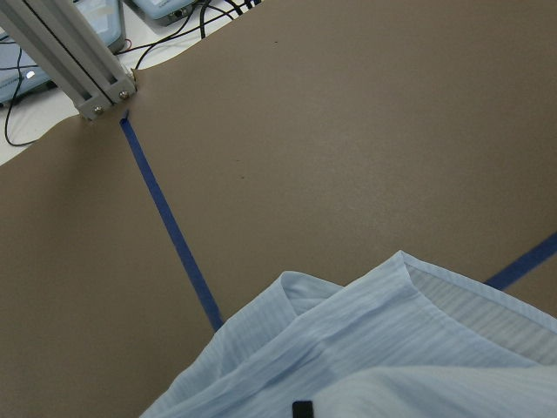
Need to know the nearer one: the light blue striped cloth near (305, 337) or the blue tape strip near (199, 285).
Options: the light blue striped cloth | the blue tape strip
the light blue striped cloth

